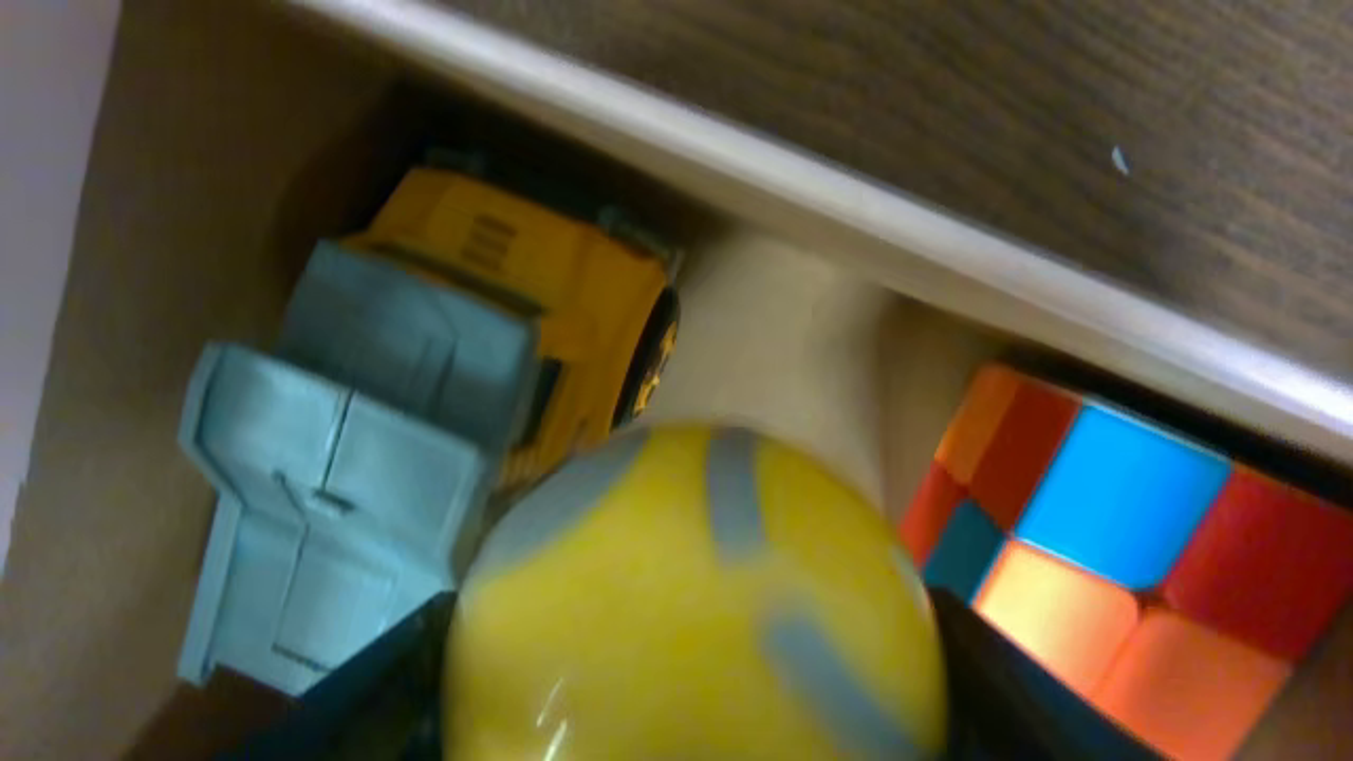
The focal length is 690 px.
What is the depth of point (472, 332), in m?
0.098
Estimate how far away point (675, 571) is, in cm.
7.1
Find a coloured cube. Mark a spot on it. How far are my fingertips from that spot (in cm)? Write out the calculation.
Where the fingertips would meet: at (669, 629), depth ≈ 9.5 cm
Coloured cube: at (1261, 578), depth ≈ 10.6 cm
Ahead = object depth - fingertip depth = 10.6 - 9.5 = 1.1 cm
Right of the fingertips ≈ 9.3 cm
Down from the fingertips ≈ -0.3 cm
Straight-line distance = sqrt(ahead^2 + right^2 + down^2) = sqrt(1.1^2 + 9.3^2 + (-0.3)^2) = 9.4 cm
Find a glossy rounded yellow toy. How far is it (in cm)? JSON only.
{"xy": [692, 624], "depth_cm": 6.8}
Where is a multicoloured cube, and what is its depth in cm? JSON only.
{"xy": [1153, 563], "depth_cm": 10.9}
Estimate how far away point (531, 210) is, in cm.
11.9
